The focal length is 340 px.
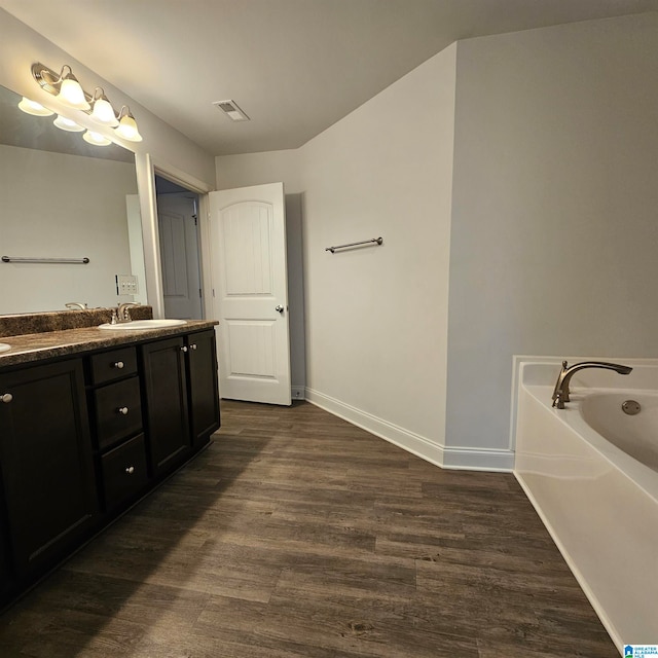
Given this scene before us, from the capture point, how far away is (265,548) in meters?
1.37

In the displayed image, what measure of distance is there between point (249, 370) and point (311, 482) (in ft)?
5.01

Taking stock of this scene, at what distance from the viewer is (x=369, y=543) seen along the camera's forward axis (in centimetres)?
139

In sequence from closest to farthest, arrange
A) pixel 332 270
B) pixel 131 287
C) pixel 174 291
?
pixel 131 287
pixel 332 270
pixel 174 291

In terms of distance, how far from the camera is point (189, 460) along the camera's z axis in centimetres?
212

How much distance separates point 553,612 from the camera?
108 cm

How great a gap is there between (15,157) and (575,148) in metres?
2.69

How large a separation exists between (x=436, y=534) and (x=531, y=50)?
2306mm

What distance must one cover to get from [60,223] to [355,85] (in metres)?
1.88

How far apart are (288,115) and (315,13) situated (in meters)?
0.96

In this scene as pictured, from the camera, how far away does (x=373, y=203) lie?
7.63 ft

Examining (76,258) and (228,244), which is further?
(228,244)

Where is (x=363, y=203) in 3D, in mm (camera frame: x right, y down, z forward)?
(246, -901, 2414)

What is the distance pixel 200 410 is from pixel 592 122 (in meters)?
2.60

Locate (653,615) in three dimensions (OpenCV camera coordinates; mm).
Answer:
(816, 721, 850)

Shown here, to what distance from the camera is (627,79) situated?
5.18ft

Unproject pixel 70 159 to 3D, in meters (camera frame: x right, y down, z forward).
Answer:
(-1.40, -0.92, 1.83)

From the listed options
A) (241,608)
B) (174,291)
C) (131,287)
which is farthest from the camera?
(174,291)

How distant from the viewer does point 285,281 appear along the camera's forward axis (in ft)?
9.59

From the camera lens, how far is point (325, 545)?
138cm

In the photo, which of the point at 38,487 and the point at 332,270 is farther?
the point at 332,270

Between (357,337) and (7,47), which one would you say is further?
(357,337)

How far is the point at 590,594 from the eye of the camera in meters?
1.13
